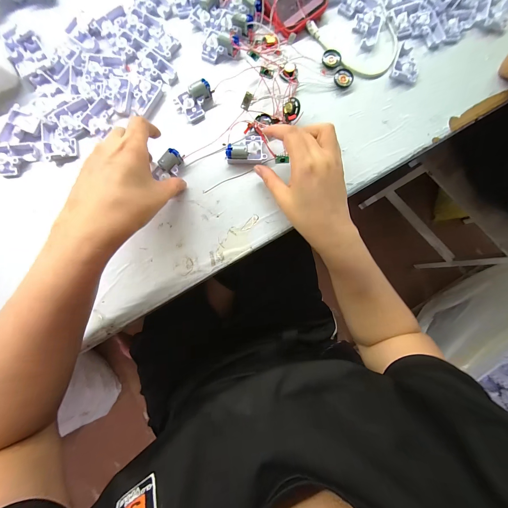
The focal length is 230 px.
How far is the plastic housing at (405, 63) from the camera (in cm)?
31.6
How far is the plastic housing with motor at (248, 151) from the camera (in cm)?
29.1
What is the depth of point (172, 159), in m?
0.276
